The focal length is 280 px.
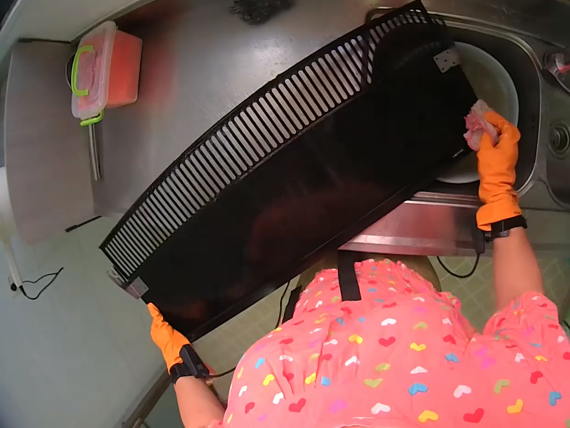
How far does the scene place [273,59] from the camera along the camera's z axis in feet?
1.584

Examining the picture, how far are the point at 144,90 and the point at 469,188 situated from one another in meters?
0.786

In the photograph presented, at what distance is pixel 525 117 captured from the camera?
400 mm

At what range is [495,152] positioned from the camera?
351mm

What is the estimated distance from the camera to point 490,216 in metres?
0.346

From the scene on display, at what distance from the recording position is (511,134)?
1.075ft

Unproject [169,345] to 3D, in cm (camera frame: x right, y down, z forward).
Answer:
(-26.2, 27.4, 52.0)

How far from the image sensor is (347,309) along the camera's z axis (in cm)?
33.0

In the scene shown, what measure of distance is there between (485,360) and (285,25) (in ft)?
1.968

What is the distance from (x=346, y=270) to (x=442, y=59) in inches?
17.01

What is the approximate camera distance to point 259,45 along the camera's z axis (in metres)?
0.483

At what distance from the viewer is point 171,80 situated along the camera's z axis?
0.574 m

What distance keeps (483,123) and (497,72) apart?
18.4 centimetres

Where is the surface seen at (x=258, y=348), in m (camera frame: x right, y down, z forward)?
(-0.037, 0.152, 0.297)

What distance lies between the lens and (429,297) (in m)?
0.284

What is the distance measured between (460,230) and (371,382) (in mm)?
454

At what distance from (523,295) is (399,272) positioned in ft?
0.837

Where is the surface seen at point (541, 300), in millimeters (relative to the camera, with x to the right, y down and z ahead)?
(290, 110, 214)
